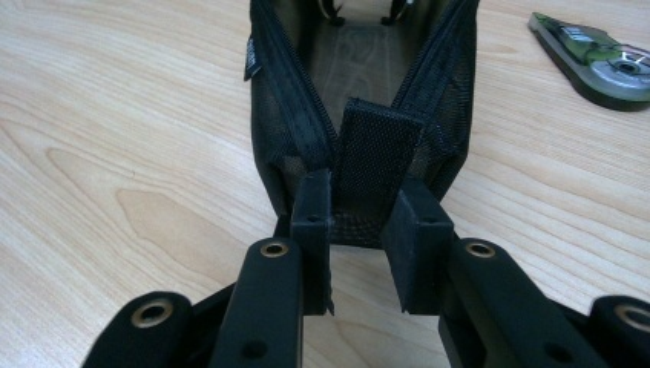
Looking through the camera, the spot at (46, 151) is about 18.8 cm away.
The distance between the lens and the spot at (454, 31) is 9.9 cm.
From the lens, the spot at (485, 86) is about 21.2 cm away.
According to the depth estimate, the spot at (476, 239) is 7.4 cm from the camera.
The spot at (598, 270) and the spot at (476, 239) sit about 10.8 cm from each other.
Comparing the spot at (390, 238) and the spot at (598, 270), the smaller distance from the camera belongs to the spot at (390, 238).
